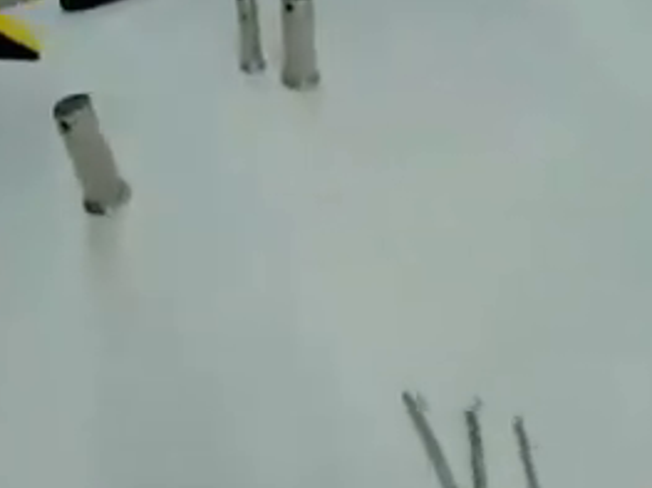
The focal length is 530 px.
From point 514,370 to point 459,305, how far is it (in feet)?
0.124

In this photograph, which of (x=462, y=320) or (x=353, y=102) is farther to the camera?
(x=353, y=102)

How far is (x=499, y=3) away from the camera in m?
0.442

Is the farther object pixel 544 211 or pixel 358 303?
pixel 544 211

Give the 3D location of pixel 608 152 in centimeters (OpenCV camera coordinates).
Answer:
(18.3, -6.3, 30.2)

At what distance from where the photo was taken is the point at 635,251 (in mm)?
248

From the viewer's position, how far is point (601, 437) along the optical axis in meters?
0.184

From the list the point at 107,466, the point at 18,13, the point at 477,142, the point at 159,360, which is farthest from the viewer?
the point at 18,13

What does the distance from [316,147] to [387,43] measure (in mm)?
138

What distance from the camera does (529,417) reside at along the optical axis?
7.51 inches

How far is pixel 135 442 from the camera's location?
181 millimetres

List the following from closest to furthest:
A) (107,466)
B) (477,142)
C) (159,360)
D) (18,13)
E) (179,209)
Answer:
(107,466) → (159,360) → (179,209) → (477,142) → (18,13)

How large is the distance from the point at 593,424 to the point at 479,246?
0.329ft

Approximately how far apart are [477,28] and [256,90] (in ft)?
0.663

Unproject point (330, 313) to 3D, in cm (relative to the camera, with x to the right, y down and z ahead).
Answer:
(0.2, 2.9, 22.1)

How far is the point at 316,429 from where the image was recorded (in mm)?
188

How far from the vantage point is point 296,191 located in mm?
268

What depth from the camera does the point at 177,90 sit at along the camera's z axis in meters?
0.332

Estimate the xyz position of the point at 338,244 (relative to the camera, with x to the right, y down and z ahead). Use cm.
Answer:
(0.6, 0.0, 24.7)

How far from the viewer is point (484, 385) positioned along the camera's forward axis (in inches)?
7.88

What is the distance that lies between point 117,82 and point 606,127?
0.342 m

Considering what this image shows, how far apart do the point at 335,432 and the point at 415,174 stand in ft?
0.485

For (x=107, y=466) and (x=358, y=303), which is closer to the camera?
(x=107, y=466)
